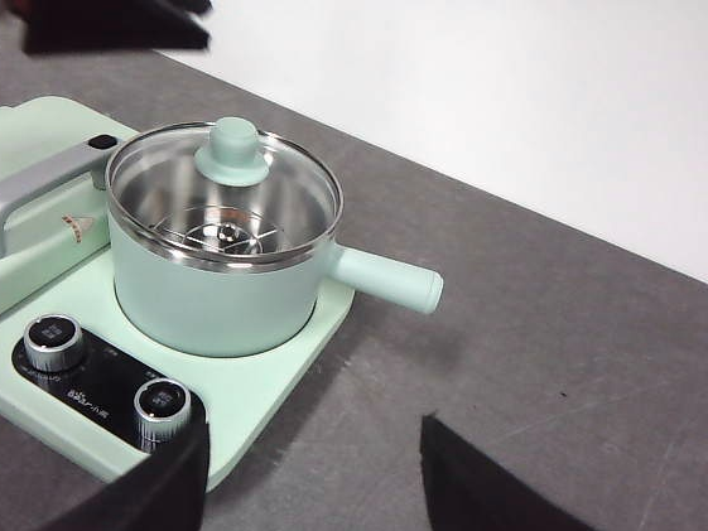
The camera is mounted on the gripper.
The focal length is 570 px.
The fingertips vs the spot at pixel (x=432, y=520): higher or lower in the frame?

higher

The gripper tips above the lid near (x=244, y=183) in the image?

no

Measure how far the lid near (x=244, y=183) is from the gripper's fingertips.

10.4 in

